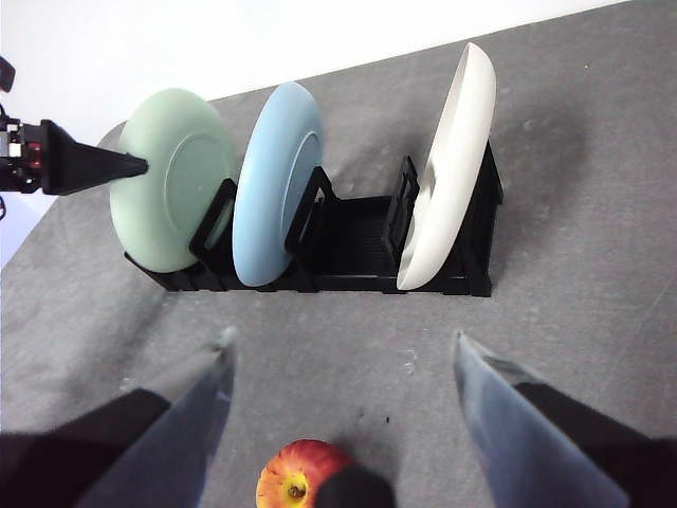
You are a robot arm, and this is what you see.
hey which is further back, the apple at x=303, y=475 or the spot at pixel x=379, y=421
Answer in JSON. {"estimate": "spot at pixel x=379, y=421"}
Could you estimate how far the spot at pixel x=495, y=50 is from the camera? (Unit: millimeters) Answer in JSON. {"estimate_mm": 619}
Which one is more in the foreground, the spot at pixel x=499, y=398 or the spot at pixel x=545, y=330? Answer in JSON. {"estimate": "spot at pixel x=499, y=398"}
